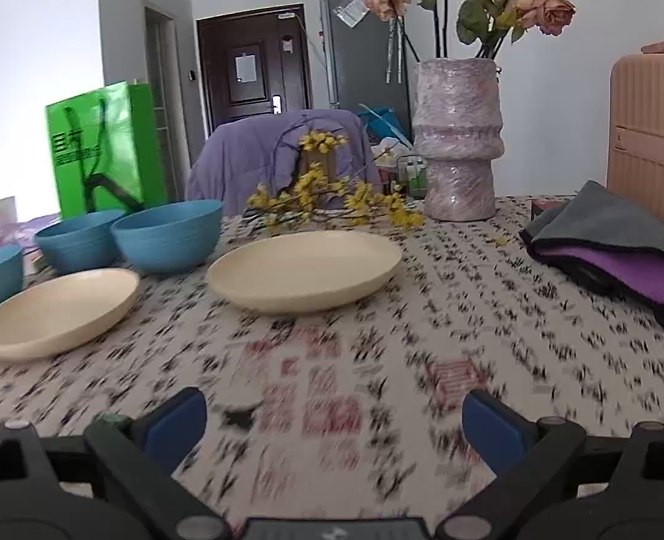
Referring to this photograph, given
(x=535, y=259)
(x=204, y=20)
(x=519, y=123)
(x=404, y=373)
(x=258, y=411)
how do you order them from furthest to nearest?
(x=204, y=20) > (x=519, y=123) > (x=535, y=259) > (x=404, y=373) > (x=258, y=411)

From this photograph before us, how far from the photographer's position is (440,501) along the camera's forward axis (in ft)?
0.631

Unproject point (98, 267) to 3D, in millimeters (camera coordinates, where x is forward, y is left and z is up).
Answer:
(591, 333, 6)

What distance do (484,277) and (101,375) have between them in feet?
1.221

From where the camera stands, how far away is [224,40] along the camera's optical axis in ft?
14.847

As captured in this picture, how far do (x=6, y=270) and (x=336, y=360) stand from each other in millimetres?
423

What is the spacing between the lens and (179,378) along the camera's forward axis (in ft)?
1.052

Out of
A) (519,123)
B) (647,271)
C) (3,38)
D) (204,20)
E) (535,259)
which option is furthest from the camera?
(204,20)

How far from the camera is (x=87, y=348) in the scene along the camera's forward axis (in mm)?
375

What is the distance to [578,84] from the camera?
0.830 m

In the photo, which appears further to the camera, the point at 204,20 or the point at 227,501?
the point at 204,20

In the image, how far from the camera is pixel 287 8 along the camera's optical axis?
4.408m

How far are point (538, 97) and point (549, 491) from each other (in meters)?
1.217

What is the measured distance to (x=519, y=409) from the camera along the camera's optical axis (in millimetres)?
249

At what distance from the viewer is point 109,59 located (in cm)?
262.1

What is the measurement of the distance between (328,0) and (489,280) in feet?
10.137

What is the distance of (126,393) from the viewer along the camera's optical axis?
0.303 m

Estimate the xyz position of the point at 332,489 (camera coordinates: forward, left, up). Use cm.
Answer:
(20.9, 0.0, -10.9)

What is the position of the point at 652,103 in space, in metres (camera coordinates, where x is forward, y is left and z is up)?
(0.408, -0.372, 0.199)

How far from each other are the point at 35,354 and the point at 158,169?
0.471 meters

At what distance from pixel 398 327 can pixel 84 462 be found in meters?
0.309

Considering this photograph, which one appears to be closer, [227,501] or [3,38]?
[227,501]

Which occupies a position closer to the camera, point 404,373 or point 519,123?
point 404,373
